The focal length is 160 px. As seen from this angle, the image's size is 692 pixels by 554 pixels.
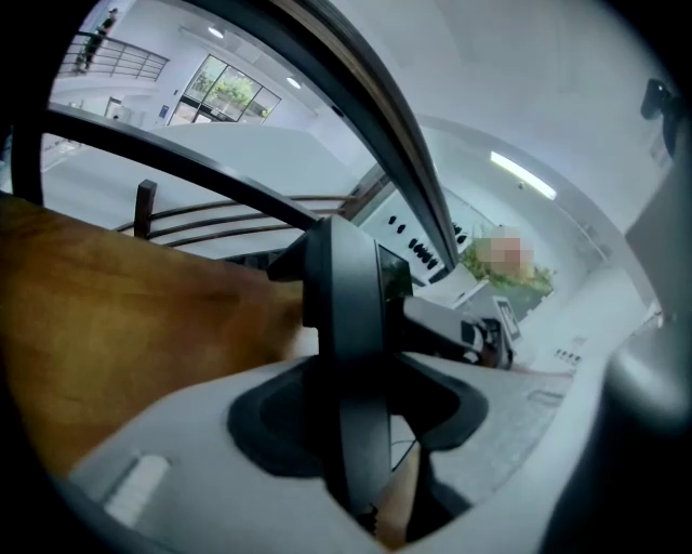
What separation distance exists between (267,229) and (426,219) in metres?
1.900

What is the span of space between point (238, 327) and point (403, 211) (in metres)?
4.395

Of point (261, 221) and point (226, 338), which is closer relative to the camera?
point (226, 338)

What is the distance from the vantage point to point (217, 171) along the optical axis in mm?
176

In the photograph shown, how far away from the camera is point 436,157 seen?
129.45 inches

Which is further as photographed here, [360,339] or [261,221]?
[261,221]

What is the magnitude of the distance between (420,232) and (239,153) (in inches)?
151.04

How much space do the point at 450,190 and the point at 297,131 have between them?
3611 mm

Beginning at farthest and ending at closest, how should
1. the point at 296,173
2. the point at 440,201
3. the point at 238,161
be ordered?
the point at 296,173 > the point at 238,161 > the point at 440,201

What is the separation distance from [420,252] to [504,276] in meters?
3.920

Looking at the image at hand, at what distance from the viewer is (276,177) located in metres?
1.484

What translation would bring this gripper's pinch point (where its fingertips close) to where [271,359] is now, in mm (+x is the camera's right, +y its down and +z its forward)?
(-99, 42, 53)

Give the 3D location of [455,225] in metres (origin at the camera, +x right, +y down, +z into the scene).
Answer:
(2.402, -1.173, 3.343)

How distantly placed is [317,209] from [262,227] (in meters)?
0.729

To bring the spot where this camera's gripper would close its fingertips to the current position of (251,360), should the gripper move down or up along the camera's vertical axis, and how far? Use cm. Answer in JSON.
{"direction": "down", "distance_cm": 3.7}

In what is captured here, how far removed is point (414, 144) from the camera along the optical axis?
0.792 feet

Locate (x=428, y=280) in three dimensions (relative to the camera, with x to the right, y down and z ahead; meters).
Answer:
(0.585, 0.037, 1.184)

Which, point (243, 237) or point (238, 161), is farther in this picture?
point (243, 237)

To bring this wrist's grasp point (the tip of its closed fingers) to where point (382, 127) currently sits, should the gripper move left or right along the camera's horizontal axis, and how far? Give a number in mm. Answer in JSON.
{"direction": "right", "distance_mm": 40}

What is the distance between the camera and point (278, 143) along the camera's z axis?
1.279 meters

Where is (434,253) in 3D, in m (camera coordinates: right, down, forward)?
(1.946, -0.530, 3.633)

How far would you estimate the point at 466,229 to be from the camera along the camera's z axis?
10.476ft

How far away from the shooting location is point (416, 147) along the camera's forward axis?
248mm

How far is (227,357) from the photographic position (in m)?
0.130

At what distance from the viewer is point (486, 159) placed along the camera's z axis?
2.366 m

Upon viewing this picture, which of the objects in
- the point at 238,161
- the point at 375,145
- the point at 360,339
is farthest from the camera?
the point at 238,161

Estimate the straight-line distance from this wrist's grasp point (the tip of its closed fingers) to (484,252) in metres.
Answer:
0.333
